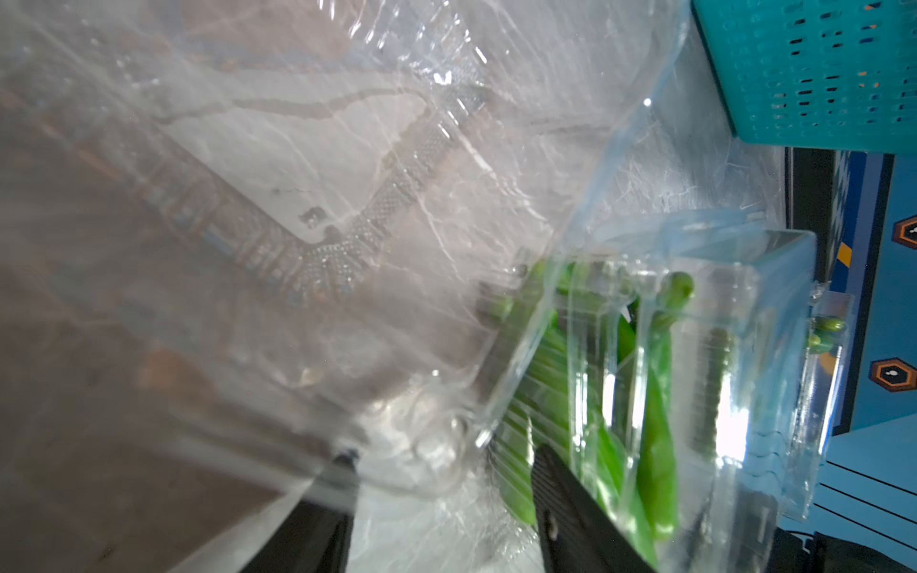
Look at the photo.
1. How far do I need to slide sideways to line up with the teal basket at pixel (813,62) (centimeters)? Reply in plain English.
The left/right gap between the gripper fingers and the teal basket measures 22 centimetres right.
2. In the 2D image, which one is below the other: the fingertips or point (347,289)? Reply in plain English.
In the 2D image, the fingertips are below point (347,289).
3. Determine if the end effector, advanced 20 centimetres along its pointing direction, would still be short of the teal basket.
no
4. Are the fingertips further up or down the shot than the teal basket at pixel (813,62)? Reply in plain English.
The fingertips are further down in the shot.
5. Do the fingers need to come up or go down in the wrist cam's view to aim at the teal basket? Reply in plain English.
Per the wrist feed, pointing the jaws at the teal basket needs a move up.
